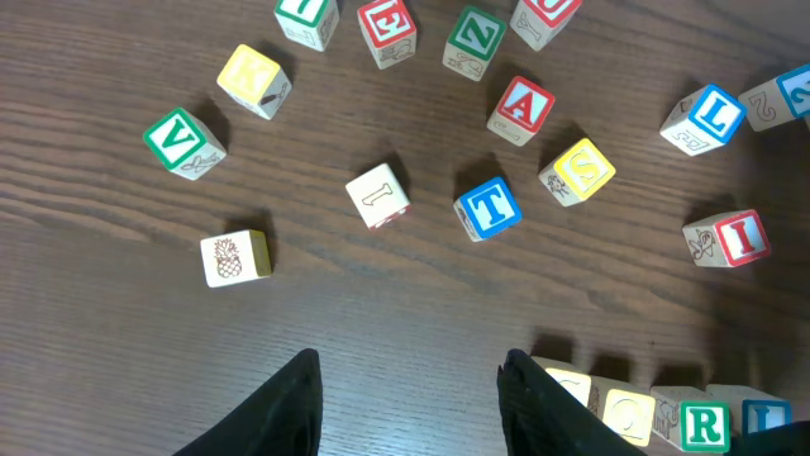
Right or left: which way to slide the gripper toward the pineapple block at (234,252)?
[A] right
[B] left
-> [B] left
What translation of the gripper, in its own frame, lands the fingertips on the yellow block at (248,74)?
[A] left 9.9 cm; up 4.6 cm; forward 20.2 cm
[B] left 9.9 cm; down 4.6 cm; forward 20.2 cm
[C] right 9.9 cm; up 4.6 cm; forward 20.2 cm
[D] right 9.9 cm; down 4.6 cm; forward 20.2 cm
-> [A] left 9.9 cm; up 4.6 cm; forward 20.2 cm
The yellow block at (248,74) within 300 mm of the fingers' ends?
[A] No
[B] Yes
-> [B] Yes
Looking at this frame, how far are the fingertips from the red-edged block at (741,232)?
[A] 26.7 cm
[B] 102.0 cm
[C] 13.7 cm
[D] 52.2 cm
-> [A] 26.7 cm
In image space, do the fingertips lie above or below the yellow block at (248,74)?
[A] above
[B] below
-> [B] below
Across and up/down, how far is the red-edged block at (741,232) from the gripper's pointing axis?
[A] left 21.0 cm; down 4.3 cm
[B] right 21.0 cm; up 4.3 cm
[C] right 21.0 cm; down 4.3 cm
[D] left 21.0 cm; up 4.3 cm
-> [C] right 21.0 cm; down 4.3 cm
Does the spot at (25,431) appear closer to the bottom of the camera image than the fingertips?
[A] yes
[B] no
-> [A] yes
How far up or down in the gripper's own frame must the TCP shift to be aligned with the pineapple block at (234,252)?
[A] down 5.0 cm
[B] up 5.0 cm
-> [A] down 5.0 cm
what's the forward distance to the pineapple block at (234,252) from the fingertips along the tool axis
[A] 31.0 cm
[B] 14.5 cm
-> [B] 14.5 cm
